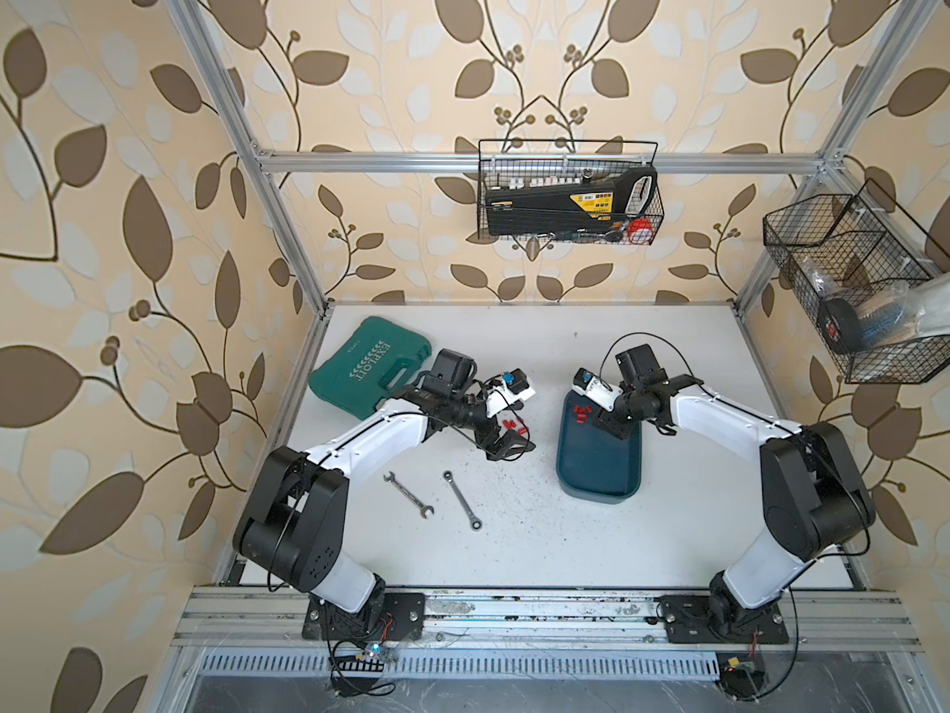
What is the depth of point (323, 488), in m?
0.45
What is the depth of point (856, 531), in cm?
48.2
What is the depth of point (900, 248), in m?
0.73
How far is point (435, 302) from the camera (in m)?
1.27
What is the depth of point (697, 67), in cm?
81.0
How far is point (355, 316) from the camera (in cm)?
120.5
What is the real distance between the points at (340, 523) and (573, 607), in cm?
49.3
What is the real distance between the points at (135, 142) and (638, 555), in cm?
108.7
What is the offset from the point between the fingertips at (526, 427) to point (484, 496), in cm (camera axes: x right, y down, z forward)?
-8.3, 14.9, 6.3
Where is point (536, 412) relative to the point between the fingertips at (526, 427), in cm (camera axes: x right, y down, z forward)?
3.2, 0.0, 19.1
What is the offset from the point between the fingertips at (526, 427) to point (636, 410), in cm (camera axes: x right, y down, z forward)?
19.1, -3.8, -4.9
